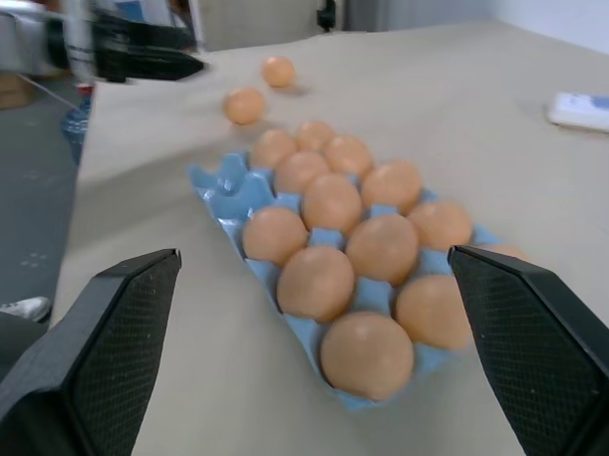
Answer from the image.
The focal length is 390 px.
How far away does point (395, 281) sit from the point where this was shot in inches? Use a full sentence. From where the picture was taken, point (395, 281) is about 8.9 inches away.
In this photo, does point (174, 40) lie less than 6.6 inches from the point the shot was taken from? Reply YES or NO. NO
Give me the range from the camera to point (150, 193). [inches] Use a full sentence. Along the camera's viewing axis, point (150, 193) is 14.5 inches out.
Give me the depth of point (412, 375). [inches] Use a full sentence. The estimated depth of point (412, 375) from the camera is 7.4 inches.
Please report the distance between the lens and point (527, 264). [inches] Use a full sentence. The camera is separated from point (527, 264) by 3.2 inches.
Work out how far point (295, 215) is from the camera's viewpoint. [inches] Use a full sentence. From the viewpoint of this photo, point (295, 215) is 10.0 inches away.
